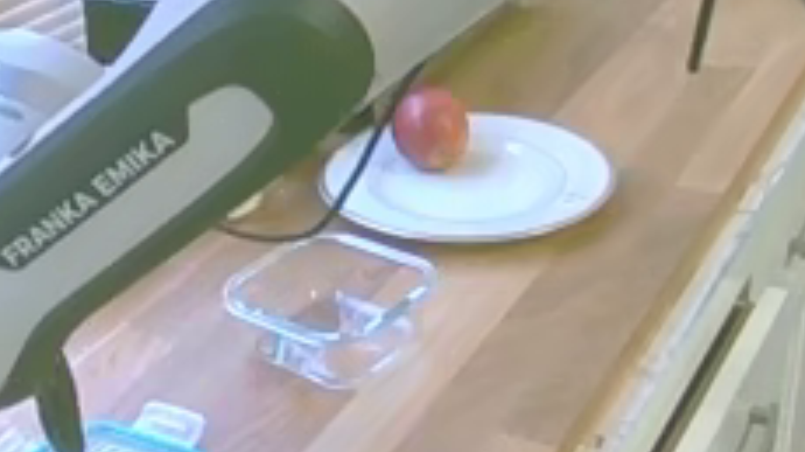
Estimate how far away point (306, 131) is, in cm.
44.6
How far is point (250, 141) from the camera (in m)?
0.45
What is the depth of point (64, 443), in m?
0.81
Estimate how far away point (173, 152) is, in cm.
45.1
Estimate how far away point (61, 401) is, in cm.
79.2
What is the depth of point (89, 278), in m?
0.49
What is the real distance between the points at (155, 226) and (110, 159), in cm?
3.1
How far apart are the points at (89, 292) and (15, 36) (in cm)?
15.4
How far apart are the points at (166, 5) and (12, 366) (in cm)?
15.2
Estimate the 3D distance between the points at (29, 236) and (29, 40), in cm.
14.4
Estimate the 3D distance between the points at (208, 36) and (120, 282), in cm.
10.4
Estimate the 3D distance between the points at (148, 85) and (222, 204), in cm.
5.0
